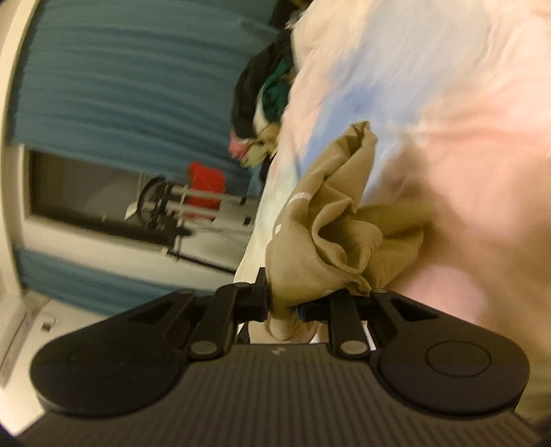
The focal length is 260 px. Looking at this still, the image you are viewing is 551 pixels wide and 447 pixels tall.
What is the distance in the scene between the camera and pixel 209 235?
1.871 meters

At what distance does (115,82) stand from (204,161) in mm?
820

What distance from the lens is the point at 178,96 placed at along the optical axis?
1.375 m

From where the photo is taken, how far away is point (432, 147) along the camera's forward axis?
222mm

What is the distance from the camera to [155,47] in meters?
1.194

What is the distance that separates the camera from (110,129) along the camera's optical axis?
1302 millimetres

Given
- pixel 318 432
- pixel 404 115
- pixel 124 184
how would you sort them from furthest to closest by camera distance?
pixel 124 184 → pixel 404 115 → pixel 318 432

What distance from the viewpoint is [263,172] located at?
4.409 feet

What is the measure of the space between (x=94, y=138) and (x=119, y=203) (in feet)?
2.018

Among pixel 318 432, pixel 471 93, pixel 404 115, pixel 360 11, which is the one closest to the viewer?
pixel 318 432

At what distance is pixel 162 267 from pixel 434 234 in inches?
80.27

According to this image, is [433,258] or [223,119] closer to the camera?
[433,258]

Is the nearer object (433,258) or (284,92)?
(433,258)

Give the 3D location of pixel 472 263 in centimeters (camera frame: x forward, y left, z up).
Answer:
(16.3, -15.7, -4.1)

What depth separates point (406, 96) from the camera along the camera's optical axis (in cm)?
25.8

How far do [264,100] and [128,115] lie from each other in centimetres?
92.2

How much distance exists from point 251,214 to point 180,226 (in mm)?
781

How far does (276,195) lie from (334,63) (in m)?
0.312

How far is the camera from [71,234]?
1.535m

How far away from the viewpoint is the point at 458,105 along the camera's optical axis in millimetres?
191

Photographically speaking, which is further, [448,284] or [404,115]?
[404,115]

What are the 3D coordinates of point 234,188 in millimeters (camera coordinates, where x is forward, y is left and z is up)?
(1606, 296, 161)

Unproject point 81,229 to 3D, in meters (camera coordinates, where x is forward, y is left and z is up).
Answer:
(1.644, 1.656, -0.131)
